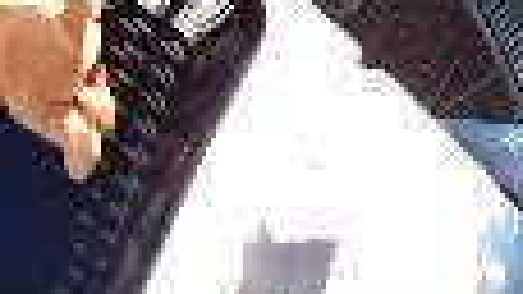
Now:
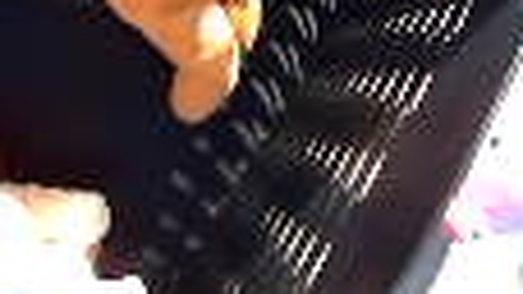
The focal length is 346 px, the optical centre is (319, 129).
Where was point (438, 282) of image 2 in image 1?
[328, 286]
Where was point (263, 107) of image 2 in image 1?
[133, 163]
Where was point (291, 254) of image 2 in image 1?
[130, 254]
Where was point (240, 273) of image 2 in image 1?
[114, 273]
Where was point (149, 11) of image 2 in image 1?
[35, 120]
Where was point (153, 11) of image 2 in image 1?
[37, 120]
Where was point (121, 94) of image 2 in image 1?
[39, 167]
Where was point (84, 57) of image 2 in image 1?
[15, 146]
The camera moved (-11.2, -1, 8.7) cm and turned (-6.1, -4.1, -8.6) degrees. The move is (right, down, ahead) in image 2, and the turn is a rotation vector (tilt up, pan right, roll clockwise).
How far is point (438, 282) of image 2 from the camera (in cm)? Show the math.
In image 1: (328, 286)
Lens distortion: too large to triangulate
Depth by eye: about 34.4 cm
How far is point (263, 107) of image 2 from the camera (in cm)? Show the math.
In image 1: (133, 163)
Lens distortion: too large to triangulate
Depth by eye: about 21.4 cm
